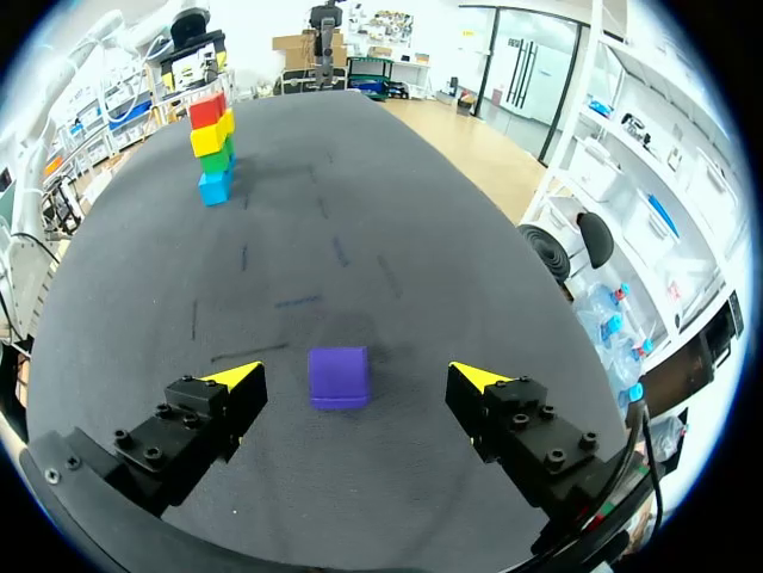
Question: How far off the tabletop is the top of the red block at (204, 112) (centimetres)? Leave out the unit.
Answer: 12

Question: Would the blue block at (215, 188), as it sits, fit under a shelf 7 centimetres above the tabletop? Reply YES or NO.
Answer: YES

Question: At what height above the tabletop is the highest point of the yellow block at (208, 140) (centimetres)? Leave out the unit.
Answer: 9

